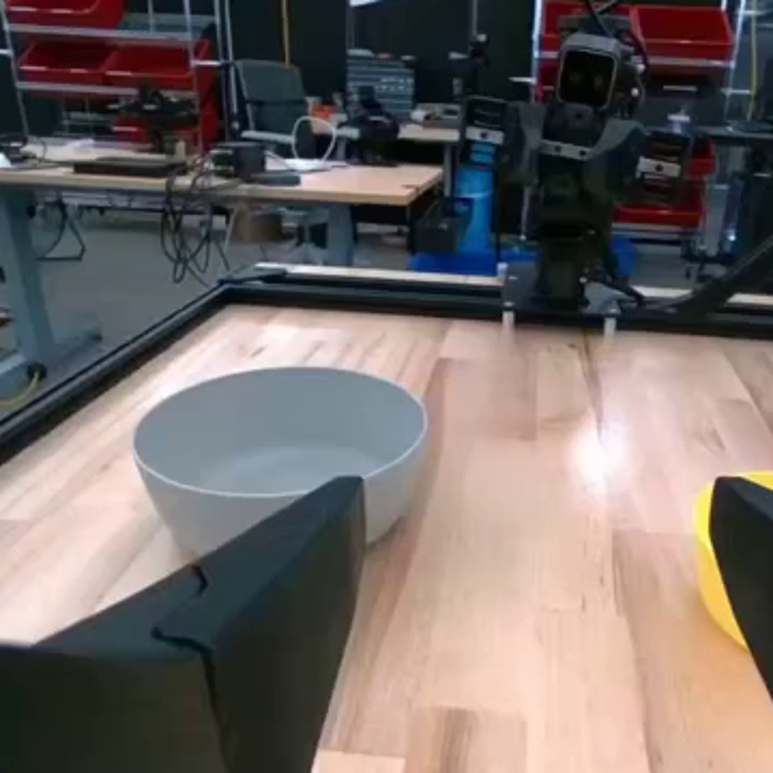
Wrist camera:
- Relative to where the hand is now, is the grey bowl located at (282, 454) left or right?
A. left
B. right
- A
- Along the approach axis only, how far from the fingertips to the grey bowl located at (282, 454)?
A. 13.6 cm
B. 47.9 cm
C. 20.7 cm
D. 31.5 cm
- D
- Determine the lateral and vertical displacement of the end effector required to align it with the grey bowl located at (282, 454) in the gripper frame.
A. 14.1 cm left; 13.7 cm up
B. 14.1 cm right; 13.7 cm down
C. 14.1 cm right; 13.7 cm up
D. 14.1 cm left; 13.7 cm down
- D
